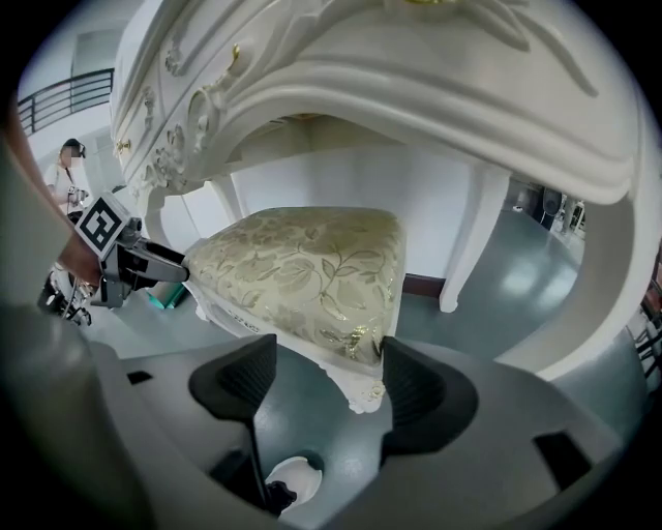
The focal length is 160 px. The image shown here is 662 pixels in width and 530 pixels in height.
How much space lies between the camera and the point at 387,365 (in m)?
0.073

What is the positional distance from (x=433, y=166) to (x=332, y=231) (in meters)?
0.415

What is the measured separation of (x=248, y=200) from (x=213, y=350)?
0.765 m

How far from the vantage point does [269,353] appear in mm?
78

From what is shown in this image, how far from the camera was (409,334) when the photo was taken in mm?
495

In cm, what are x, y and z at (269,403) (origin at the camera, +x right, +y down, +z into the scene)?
(-19.6, 46.2, 39.4)

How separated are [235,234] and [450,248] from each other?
1.955ft

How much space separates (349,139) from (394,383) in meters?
0.491

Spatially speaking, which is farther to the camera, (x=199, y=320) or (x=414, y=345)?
(x=199, y=320)

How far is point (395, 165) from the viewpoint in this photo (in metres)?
0.375

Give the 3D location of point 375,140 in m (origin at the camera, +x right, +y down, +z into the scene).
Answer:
(0.123, -0.320, 0.335)

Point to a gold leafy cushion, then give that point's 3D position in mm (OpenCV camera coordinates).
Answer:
[309, 270], at (-14, 5, 114)

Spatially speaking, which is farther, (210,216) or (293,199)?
(210,216)

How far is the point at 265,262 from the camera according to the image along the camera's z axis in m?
0.124

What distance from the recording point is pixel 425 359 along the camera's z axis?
5.1cm

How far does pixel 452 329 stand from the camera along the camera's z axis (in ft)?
1.501

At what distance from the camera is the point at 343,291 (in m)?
0.102

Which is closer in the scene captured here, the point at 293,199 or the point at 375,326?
the point at 375,326
